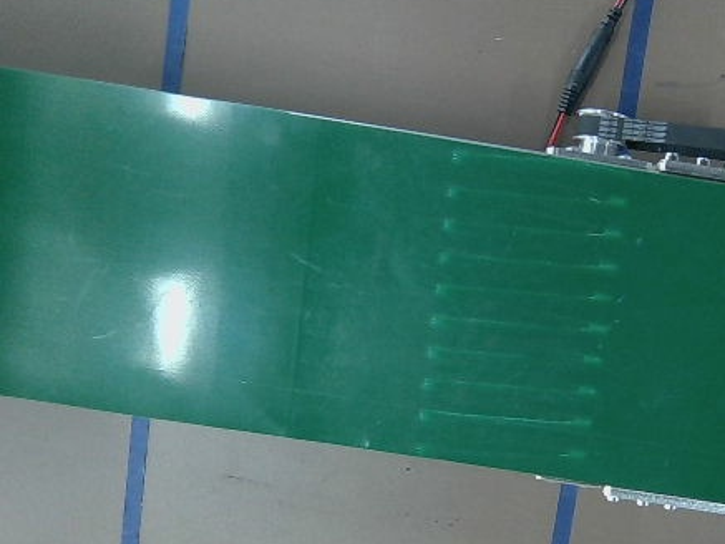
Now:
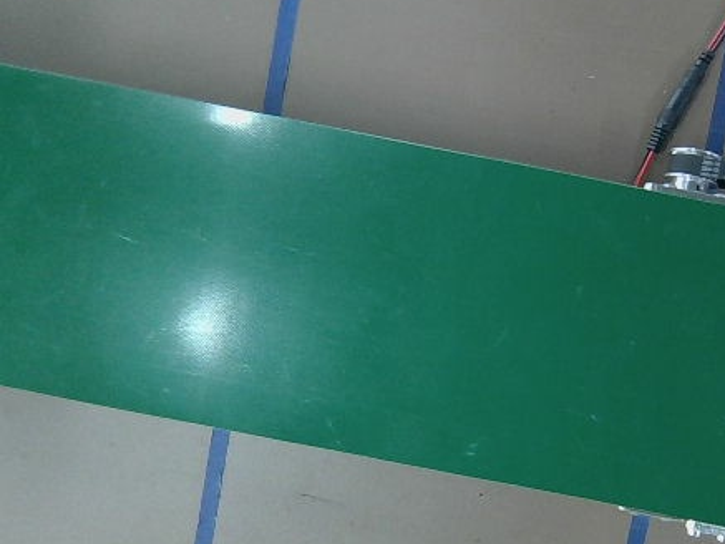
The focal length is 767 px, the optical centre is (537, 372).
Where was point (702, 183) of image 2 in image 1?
[610, 145]
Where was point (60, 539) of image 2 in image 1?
out of view
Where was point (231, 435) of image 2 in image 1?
[151, 422]
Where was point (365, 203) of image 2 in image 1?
[261, 177]
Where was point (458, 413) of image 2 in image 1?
[368, 389]
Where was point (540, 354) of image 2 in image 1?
[448, 325]
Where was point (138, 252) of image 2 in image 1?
[30, 238]
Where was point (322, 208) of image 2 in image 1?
[217, 184]
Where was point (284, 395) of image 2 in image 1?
[190, 378]
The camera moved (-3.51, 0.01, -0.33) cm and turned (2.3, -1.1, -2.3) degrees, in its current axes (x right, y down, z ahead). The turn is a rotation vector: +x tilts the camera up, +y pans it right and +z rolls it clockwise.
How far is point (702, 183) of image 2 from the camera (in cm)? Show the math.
Same point in image 1: (610, 145)
Lens distortion: small
Without the rotation = (610, 145) rotated by (-2.3, 1.1, 2.3) degrees = (632, 181)
Parallax in x = 632 - 702 = -70 px
Pixels from centre = 632 - 537 = 95 px
Depth = (focal length * move right - pixels from centre * move ahead) / parallax = (767 * (-3.51) - 95 * (-0.33)) / (-70) = (-2692.17 - (-31.35)) / (-70) = -2660.82 / (-70) = 38.0 cm
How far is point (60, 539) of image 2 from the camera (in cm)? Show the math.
Same point in image 1: out of view, so can't triangulate
Depth by eye ~ 43.9 cm
